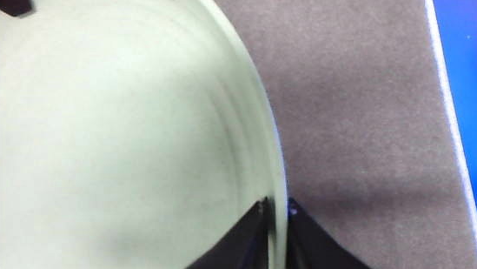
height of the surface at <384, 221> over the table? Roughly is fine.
around 0.00 m
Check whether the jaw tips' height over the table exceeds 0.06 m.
yes
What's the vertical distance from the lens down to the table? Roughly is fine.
around 0.26 m
